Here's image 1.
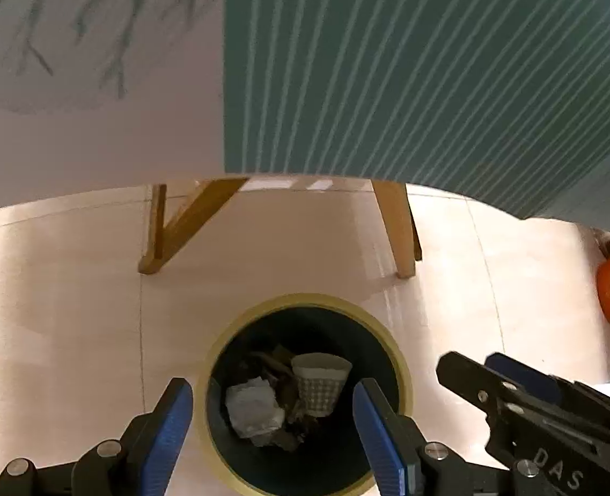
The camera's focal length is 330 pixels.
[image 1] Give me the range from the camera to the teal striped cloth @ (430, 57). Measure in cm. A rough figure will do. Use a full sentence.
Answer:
The depth of the teal striped cloth @ (430, 57) is 6 cm.
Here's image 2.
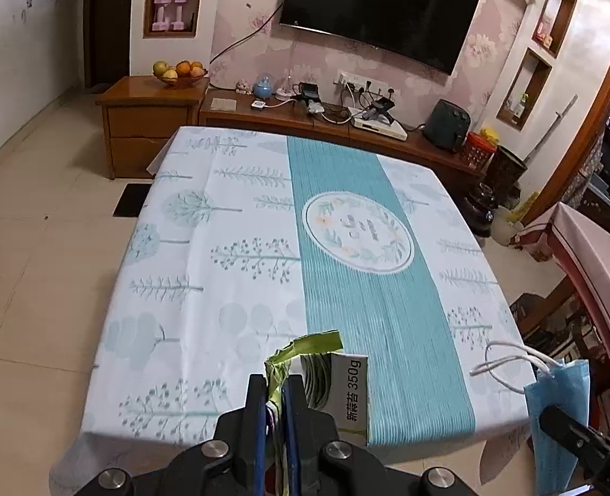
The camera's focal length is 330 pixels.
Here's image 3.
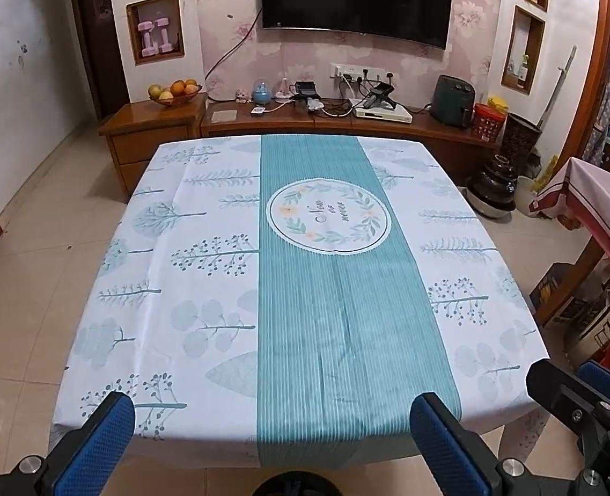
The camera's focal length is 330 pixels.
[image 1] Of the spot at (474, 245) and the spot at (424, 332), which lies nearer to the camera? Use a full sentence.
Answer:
Between the spot at (424, 332) and the spot at (474, 245), the nearer to the camera turns out to be the spot at (424, 332).
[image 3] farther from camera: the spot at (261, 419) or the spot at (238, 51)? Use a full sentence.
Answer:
In terms of distance to the camera, between the spot at (261, 419) and the spot at (238, 51) the larger belongs to the spot at (238, 51).
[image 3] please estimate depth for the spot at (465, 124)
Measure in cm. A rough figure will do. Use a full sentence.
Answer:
From where the picture was taken, the spot at (465, 124) is about 182 cm away.
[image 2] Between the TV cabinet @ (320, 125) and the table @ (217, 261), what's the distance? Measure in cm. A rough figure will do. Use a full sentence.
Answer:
The distance from the TV cabinet @ (320, 125) to the table @ (217, 261) is 140 cm.
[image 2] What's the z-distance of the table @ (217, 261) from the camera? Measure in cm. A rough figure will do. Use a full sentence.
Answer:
The range from the camera to the table @ (217, 261) is 44 cm.
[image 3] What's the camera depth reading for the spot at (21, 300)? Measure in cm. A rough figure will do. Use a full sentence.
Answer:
Measured from the camera, the spot at (21, 300) is 113 cm away.
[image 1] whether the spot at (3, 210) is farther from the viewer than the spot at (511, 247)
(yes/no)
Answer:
No
